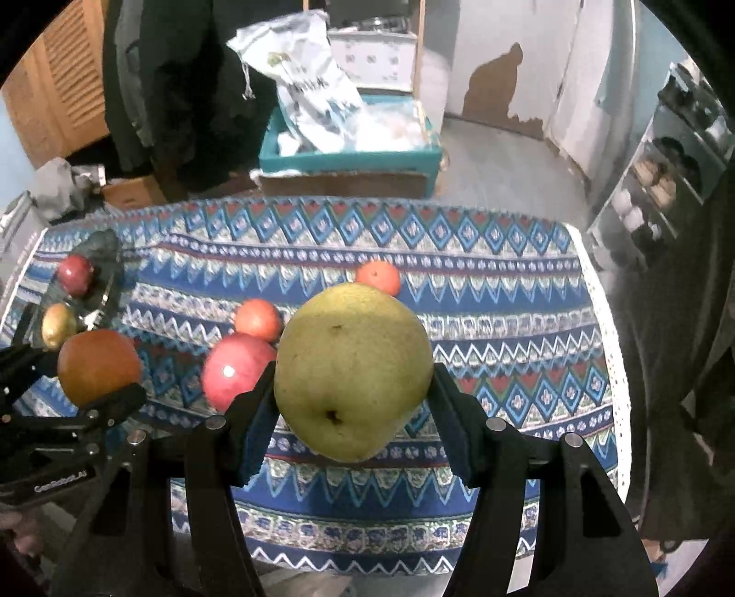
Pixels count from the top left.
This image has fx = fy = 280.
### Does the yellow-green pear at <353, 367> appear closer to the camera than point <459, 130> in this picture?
yep

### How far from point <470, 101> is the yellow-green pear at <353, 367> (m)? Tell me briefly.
Roughly 1.761 m in a straight line.

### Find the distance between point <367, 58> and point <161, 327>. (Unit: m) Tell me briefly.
Best guess: 0.732 m.

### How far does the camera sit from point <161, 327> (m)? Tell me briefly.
0.264 m or so.

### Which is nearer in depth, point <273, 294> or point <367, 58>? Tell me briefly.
Going with point <273, 294>.

